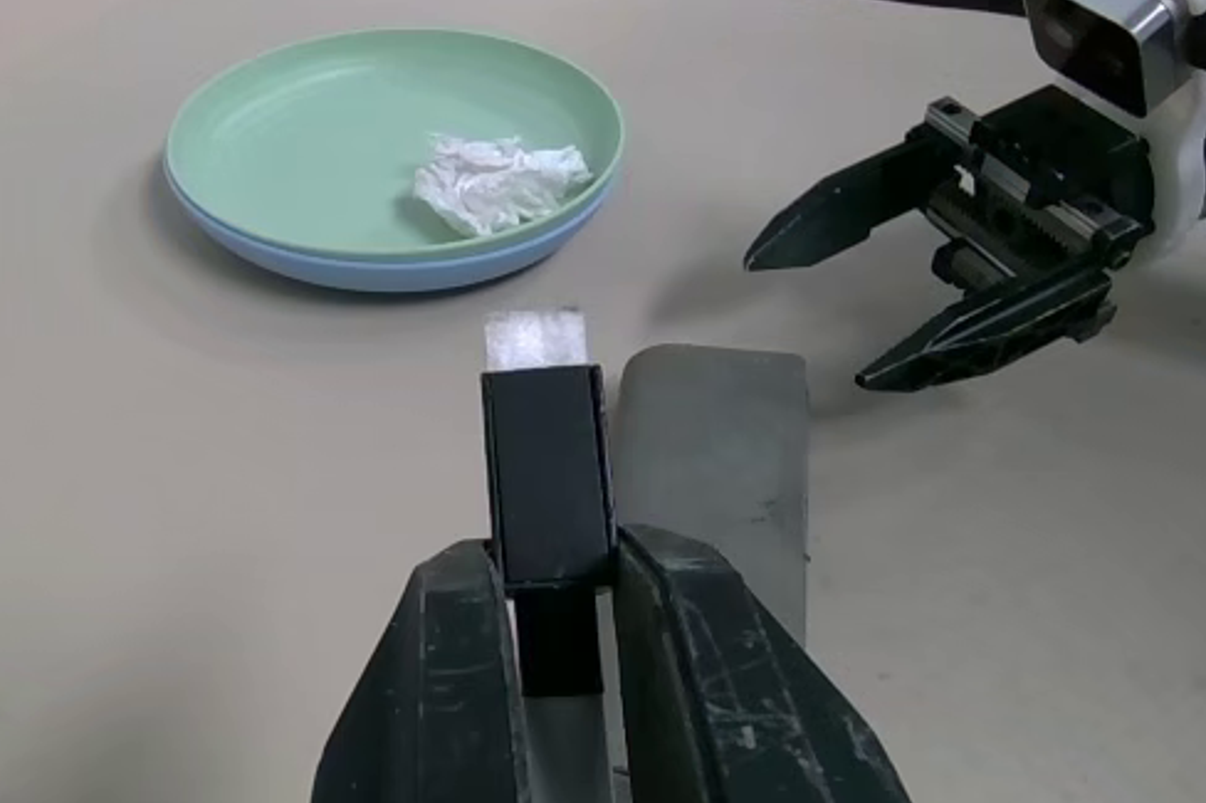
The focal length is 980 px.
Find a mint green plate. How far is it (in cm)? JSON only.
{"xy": [297, 147], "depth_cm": 42.5}
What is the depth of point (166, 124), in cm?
45.9
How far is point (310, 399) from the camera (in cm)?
33.0
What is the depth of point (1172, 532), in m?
0.284
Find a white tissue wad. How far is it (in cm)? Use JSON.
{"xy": [485, 189], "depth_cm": 38.3}
